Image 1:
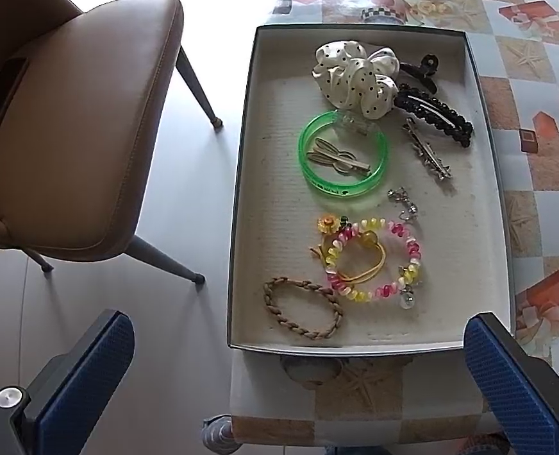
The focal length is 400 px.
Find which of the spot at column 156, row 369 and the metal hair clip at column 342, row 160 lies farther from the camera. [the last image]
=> The spot at column 156, row 369
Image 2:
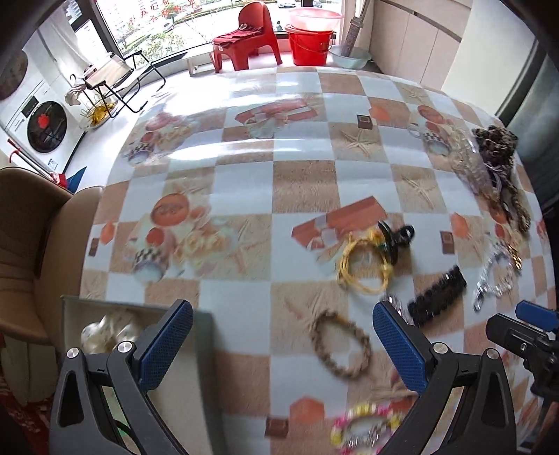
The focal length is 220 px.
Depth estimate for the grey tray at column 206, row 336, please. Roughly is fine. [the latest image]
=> ~16 cm
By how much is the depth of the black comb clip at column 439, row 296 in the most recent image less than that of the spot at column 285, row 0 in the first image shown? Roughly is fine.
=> 24 cm
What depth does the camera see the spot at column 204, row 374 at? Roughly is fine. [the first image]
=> ~85 cm
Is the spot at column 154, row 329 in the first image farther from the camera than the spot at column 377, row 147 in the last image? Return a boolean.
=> True
